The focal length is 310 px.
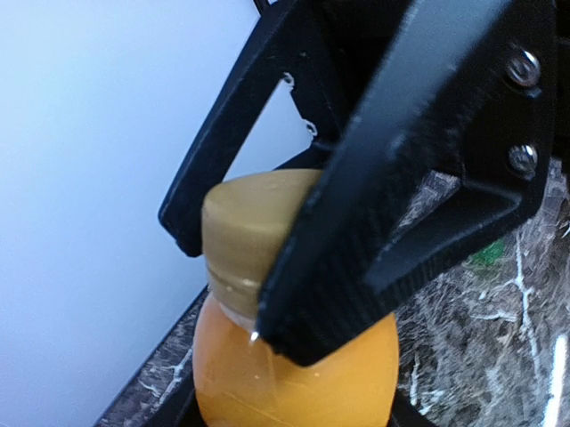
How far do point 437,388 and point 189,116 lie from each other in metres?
0.683

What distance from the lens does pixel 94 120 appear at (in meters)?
0.483

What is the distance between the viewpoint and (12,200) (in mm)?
376

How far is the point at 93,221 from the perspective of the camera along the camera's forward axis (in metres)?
0.497

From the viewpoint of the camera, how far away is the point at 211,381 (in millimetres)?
62

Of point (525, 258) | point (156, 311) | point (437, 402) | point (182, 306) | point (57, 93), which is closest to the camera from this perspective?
point (437, 402)

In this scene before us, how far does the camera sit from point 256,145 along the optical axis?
80.9 centimetres

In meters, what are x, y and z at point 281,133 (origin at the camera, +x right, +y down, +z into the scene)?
(0.012, -0.239, 0.887)

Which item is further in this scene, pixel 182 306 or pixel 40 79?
pixel 182 306

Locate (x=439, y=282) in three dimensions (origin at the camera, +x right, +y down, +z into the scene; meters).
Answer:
(0.256, 0.108, 0.430)

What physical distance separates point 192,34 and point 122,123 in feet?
0.945

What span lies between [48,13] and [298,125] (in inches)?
30.15

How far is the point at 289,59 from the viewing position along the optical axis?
3.17 inches

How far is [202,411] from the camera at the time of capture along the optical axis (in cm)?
6.6

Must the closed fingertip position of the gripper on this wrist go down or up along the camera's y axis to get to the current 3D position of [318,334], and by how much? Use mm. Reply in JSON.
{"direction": "up", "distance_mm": 36}

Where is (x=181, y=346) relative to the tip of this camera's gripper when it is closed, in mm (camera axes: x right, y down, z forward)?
(-194, 208, 456)

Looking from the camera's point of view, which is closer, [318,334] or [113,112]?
[318,334]

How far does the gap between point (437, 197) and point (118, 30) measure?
74.2cm

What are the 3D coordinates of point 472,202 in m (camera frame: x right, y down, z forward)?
(0.045, -0.003, 0.061)

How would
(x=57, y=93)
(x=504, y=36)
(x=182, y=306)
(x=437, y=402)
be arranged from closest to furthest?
1. (x=504, y=36)
2. (x=437, y=402)
3. (x=57, y=93)
4. (x=182, y=306)

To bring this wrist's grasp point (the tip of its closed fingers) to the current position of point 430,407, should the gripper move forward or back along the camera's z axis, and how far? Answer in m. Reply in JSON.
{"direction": "forward", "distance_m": 0.200}

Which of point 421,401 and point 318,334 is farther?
point 421,401

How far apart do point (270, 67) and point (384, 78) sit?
0.049m

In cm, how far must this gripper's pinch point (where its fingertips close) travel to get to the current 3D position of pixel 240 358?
4.3

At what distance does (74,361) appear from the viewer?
454 mm

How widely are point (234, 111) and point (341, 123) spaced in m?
0.041

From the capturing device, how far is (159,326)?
60.3 centimetres
